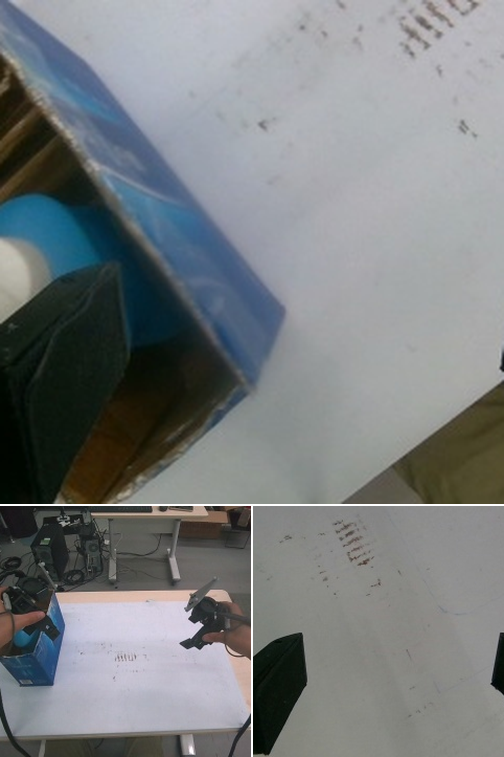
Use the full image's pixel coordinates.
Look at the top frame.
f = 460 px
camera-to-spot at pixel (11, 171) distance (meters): 0.24
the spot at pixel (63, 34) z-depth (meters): 0.35
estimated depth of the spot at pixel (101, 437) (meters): 0.23
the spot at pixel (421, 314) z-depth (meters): 0.33
